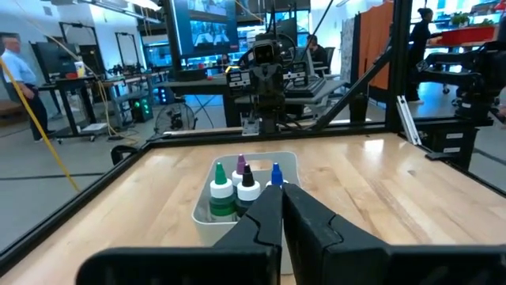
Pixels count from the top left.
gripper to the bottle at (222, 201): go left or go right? left
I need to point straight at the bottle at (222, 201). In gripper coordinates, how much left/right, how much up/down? left 5.0 cm, down 11.4 cm
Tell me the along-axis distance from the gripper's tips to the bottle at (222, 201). approx. 17.1 cm
